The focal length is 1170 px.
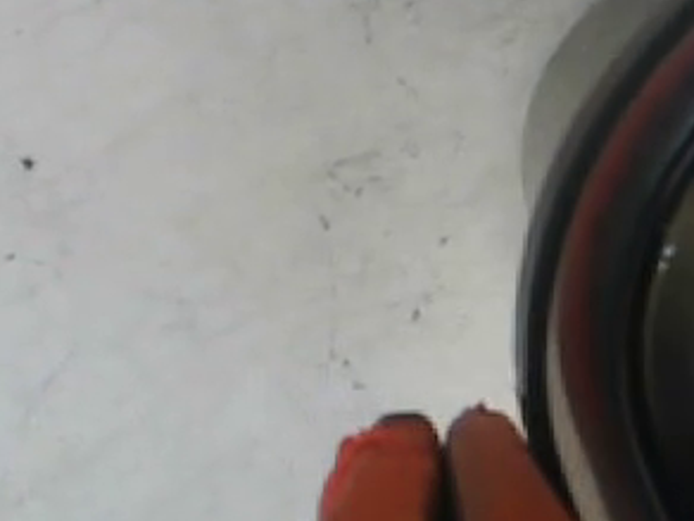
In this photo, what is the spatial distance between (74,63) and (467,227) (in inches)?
2.44

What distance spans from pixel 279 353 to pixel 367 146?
0.115 feet

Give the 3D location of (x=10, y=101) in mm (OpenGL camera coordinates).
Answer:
(-46, 22, -166)

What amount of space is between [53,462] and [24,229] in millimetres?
37

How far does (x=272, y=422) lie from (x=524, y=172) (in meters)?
0.055

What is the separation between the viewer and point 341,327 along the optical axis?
0.596ft

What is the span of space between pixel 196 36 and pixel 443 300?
5.5 cm

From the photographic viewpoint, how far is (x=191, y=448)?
7.28 inches

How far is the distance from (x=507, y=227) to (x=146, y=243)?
0.179 feet

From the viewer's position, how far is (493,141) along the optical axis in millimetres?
175

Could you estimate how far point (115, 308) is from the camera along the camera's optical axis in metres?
0.177

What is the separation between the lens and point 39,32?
16.3 centimetres

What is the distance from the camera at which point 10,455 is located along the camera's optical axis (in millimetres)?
182

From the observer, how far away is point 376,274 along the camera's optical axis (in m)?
0.180

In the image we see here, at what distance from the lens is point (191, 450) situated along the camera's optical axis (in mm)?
185

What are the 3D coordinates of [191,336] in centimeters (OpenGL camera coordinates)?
(-2.3, -1.1, -17.9)

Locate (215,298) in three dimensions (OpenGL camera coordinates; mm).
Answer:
(-20, -6, -178)

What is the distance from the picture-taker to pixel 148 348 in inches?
7.06
